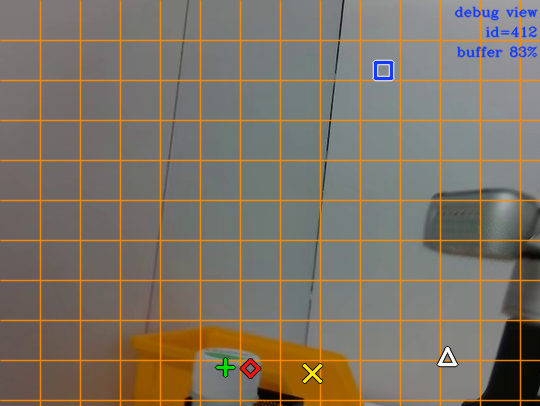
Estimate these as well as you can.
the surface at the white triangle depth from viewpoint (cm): 85.2
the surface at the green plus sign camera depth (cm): 24.6
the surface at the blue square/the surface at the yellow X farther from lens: surface at the blue square
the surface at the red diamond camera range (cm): 25.1
